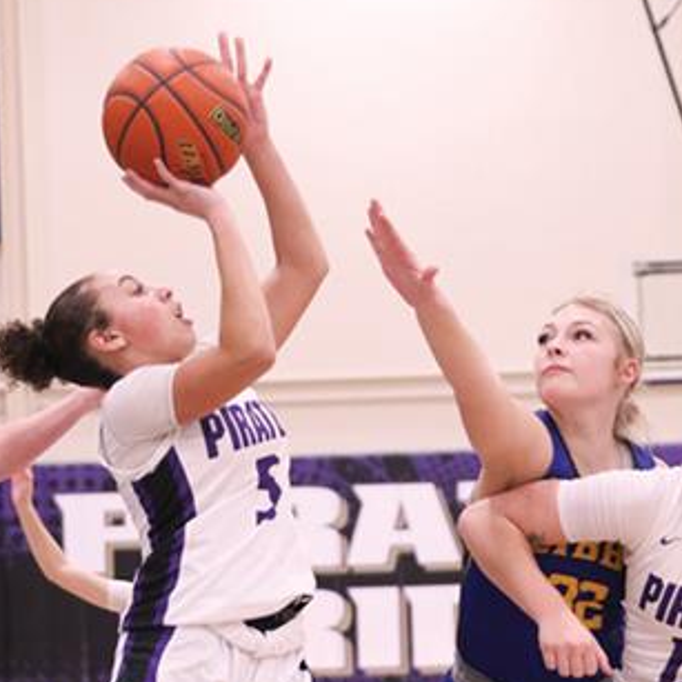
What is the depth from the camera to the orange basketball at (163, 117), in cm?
457.0
